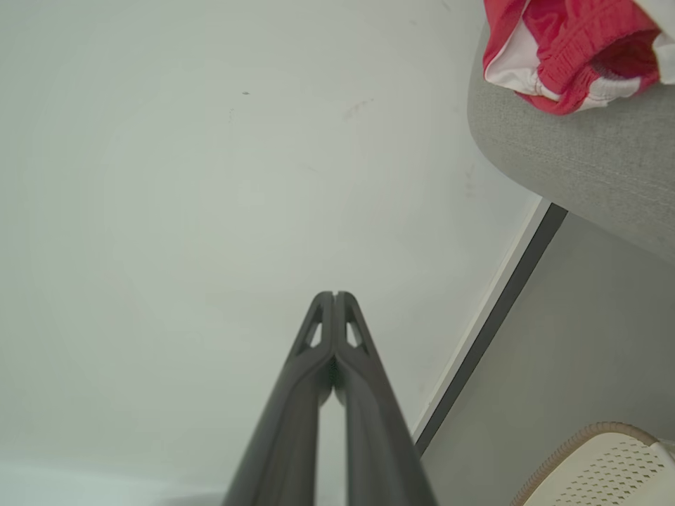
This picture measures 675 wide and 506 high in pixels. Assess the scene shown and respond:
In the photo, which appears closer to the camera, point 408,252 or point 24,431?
point 408,252

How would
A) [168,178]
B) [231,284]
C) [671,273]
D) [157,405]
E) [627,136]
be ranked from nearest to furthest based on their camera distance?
[627,136], [671,273], [168,178], [231,284], [157,405]

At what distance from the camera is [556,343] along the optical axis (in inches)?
23.32

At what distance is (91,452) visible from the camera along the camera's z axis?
2.715 ft

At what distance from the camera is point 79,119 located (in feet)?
1.677

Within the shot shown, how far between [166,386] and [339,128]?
662mm

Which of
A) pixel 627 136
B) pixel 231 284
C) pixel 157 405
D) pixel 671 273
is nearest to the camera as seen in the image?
pixel 627 136

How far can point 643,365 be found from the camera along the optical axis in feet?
1.456

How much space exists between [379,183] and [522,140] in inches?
11.92

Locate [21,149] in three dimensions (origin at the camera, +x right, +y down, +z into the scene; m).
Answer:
(-0.486, -0.160, 0.518)

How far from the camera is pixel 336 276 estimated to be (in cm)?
65.9

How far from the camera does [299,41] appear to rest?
49.3 cm

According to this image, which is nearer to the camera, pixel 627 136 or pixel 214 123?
pixel 627 136

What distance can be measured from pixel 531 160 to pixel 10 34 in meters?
0.666

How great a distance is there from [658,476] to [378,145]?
571mm

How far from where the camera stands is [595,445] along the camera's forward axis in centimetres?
35.6

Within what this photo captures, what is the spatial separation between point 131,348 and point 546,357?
0.822 meters

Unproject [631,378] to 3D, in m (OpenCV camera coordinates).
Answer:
(0.416, 0.176, 0.454)

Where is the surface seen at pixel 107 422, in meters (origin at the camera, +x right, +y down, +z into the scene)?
(-0.561, 0.411, 0.784)

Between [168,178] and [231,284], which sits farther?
[231,284]

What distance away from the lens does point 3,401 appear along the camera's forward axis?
0.723 metres

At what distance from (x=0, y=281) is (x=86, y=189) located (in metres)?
0.270

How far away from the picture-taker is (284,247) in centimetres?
62.5
